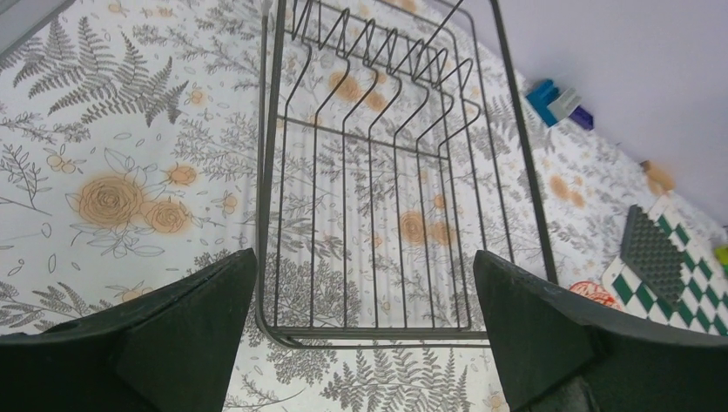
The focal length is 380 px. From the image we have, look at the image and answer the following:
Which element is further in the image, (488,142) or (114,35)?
(488,142)

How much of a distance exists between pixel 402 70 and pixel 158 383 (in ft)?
1.565

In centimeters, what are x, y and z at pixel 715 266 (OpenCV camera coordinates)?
(66.9, 11.6, 69.8)

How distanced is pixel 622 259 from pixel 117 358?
2.210ft

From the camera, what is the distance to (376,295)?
0.362 m

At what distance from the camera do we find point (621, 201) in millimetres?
630

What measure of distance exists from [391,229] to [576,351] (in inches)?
12.69

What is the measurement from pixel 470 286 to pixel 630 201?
16.71 inches

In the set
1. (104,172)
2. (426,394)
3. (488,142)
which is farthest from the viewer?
(488,142)

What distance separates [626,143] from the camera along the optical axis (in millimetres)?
689

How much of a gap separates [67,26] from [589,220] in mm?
670

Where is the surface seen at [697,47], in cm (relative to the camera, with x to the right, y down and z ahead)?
(46.7, -22.2, 51.8)

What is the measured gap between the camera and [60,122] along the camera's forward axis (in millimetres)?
293

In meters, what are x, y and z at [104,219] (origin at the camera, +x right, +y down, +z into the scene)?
(-0.197, 0.011, 0.283)

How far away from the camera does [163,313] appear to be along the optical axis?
84 millimetres

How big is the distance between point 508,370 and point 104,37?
404 mm

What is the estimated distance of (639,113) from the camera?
631mm

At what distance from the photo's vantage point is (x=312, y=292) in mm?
335

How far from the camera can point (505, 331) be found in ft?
0.374

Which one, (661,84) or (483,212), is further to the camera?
(661,84)

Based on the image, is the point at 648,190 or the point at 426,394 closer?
the point at 426,394

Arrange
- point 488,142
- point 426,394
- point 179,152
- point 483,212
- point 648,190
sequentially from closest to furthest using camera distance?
point 179,152 → point 426,394 → point 483,212 → point 488,142 → point 648,190

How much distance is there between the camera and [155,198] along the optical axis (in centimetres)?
30.4
